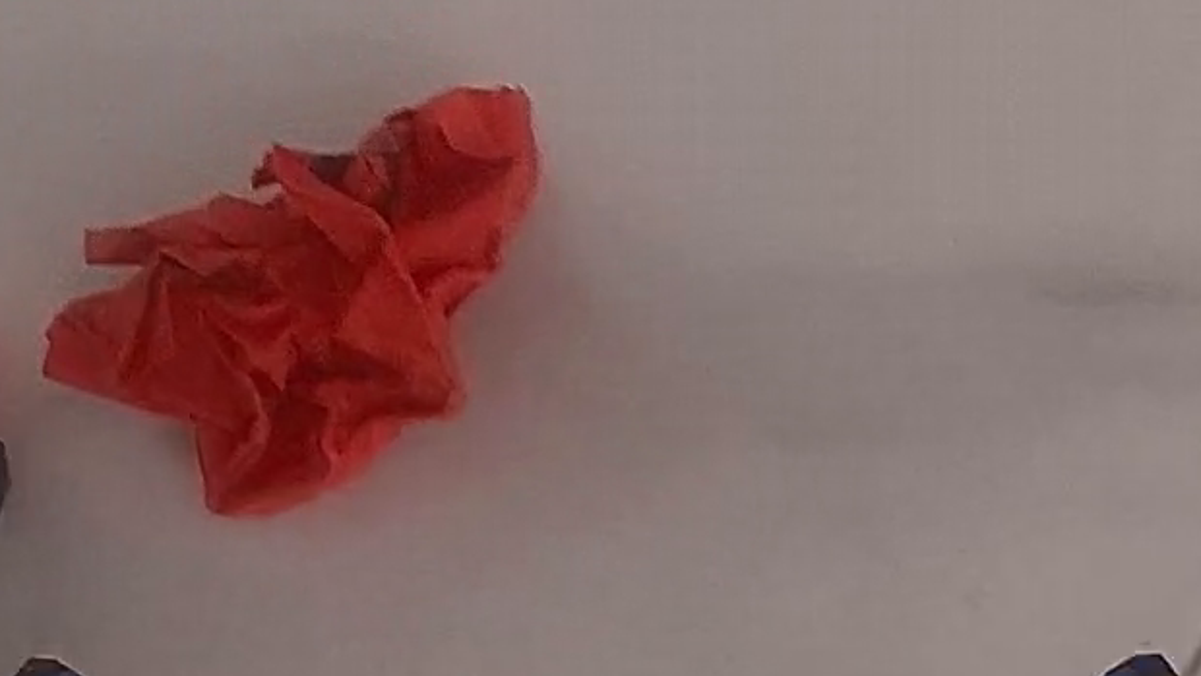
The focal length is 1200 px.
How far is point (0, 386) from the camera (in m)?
0.206
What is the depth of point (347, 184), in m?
0.181
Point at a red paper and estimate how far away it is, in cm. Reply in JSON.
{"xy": [285, 324], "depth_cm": 16.7}
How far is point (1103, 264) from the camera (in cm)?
18.0
